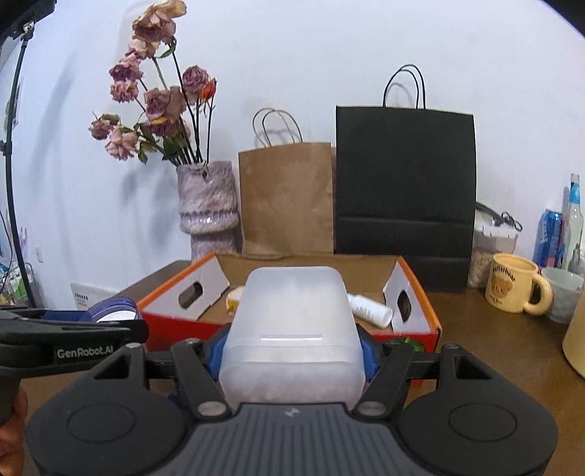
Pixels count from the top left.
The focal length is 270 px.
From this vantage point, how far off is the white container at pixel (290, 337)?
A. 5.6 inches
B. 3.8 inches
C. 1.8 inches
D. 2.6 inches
B.
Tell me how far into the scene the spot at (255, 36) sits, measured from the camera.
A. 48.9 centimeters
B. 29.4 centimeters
A.
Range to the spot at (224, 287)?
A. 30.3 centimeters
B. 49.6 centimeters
B.
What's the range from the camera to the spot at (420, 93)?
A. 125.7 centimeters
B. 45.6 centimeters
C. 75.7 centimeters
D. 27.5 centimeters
B.
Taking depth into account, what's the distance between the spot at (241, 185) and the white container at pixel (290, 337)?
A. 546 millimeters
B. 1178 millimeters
A.
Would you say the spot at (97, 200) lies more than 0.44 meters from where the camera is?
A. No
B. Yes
B.
